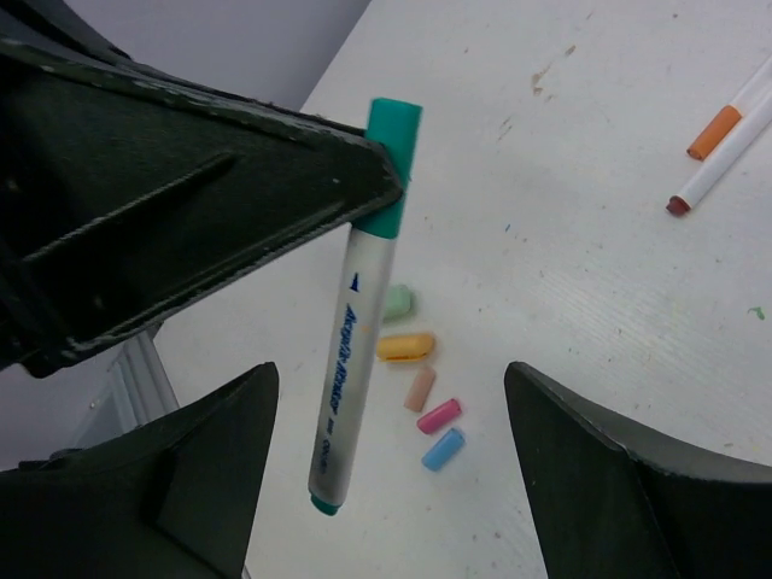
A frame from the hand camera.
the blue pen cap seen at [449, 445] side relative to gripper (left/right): right
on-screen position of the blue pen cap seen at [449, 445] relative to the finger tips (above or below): below
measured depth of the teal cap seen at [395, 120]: 10.3 centimetres
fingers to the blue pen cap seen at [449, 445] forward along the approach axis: 4.3 centimetres
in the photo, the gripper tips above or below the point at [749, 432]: above
